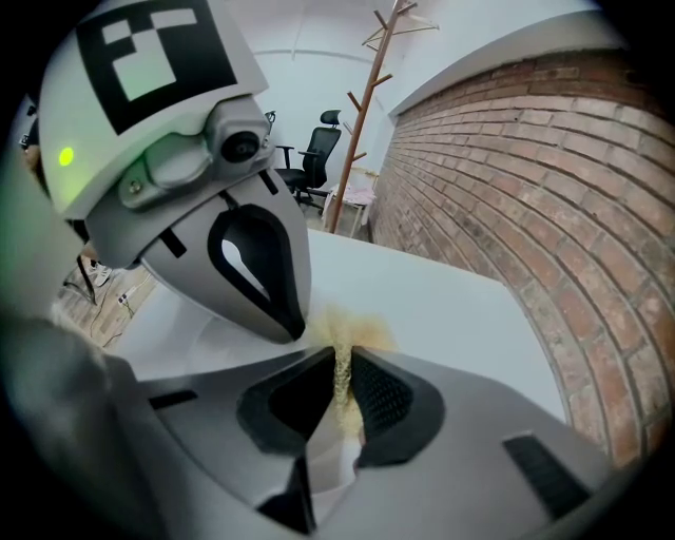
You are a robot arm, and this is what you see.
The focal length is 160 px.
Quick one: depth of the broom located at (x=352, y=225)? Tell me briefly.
I can't find the broom in this picture.

Where in the image do you see the counter, and how far from the camera (in inches)?
(x=455, y=301), 8.0 inches

